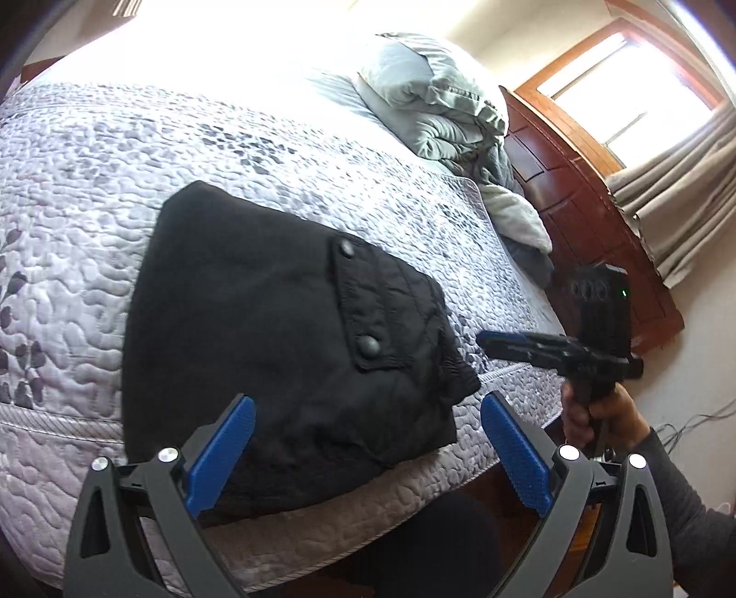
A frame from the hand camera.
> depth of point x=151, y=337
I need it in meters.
Around 0.149 m.
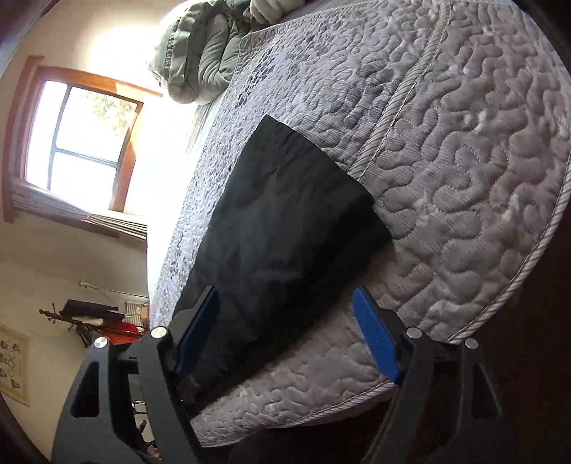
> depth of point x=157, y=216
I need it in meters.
Around 1.418 m.
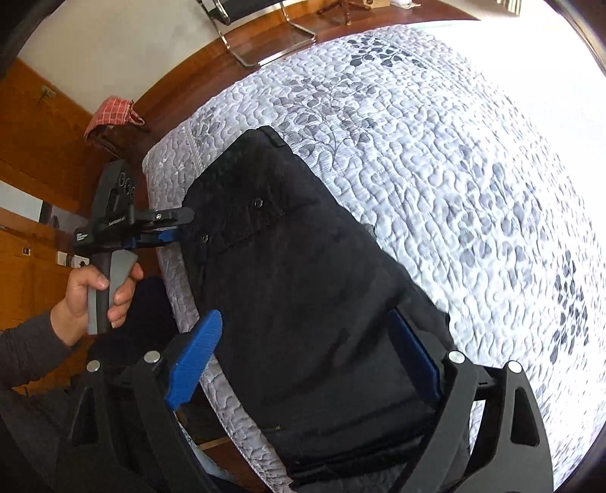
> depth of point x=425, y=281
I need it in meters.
Around 0.245 m.
